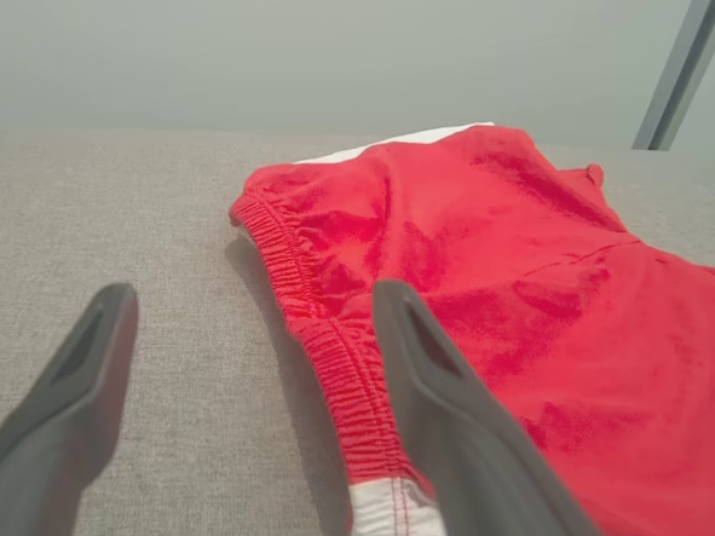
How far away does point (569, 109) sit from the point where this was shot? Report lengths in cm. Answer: around 88.5 centimetres
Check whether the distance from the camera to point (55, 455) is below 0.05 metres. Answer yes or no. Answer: no
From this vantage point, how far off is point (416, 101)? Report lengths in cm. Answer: around 83.1 centimetres
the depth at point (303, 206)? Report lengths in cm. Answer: around 30.3 centimetres
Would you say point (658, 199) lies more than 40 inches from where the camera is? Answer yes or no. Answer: no
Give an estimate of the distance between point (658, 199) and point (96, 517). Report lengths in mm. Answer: around 426 millimetres
